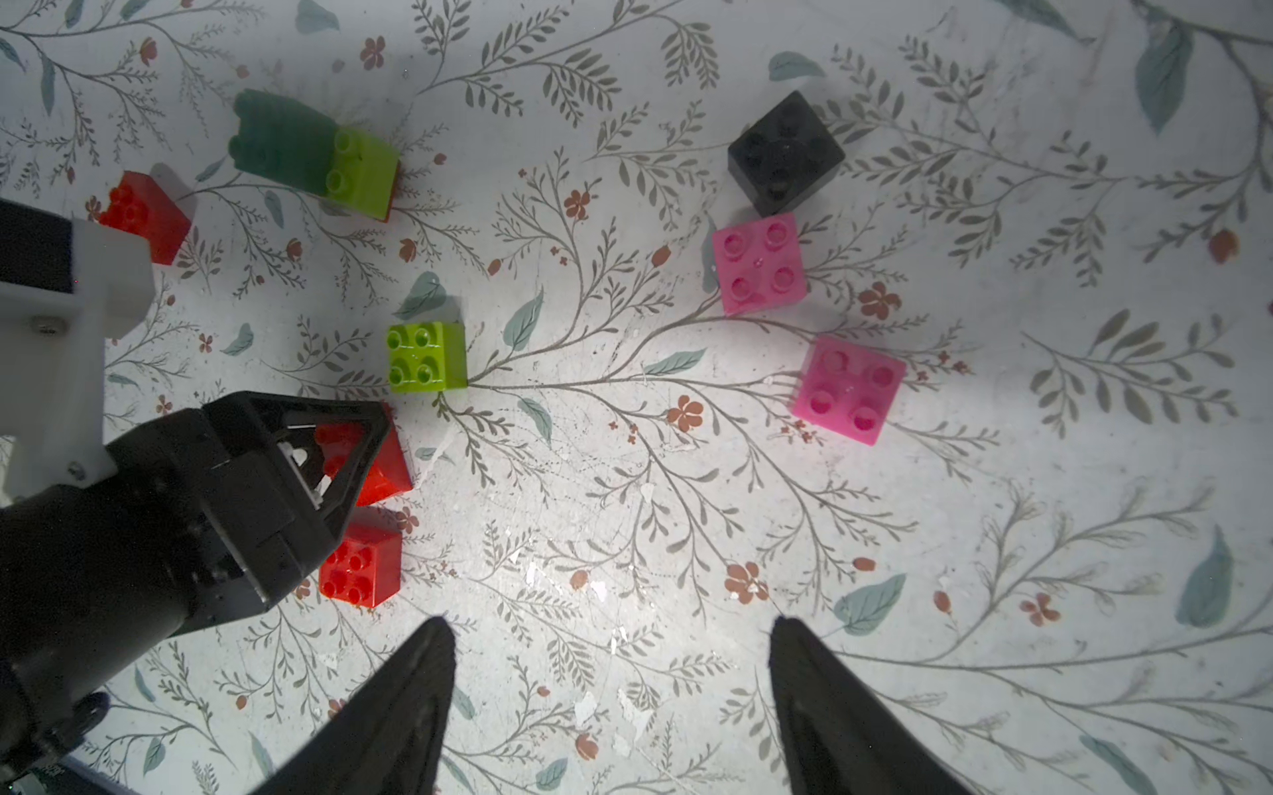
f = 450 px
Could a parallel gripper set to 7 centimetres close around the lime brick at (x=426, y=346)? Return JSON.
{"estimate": true}
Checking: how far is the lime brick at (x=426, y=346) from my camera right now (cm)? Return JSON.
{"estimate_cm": 21.3}
